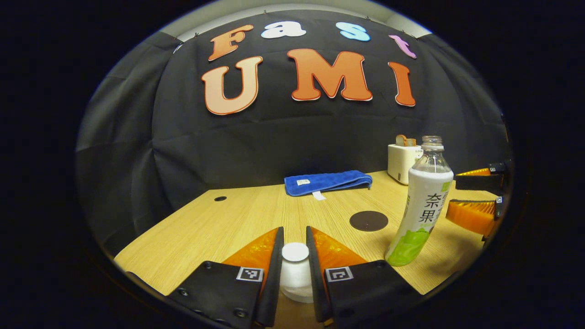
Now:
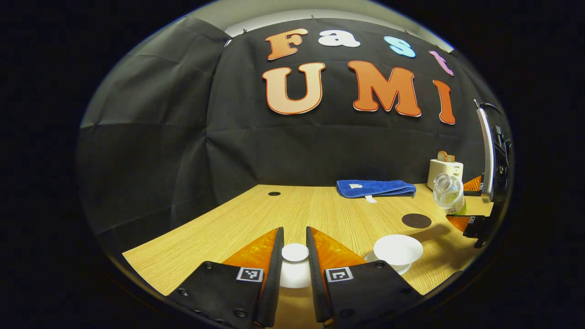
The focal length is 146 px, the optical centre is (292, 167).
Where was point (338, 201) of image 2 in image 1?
[282, 201]
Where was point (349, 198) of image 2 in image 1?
[294, 197]
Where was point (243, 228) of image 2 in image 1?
[182, 238]
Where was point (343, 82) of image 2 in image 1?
[282, 73]
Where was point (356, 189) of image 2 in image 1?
[303, 185]
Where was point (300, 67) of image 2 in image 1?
[237, 64]
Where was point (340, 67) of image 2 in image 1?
[279, 58]
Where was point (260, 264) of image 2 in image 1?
on the gripper
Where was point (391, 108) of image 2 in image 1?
[336, 94]
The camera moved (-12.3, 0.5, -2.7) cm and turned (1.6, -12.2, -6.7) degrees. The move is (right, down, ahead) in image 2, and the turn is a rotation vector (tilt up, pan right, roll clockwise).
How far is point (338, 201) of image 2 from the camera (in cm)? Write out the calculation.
Same point in image 1: (282, 201)
Lens distortion: too large to triangulate
Estimated depth ≈ 53.8 cm
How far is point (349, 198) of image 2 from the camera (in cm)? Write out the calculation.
Same point in image 1: (294, 197)
Lens distortion: too large to triangulate
Estimated depth ≈ 55.7 cm
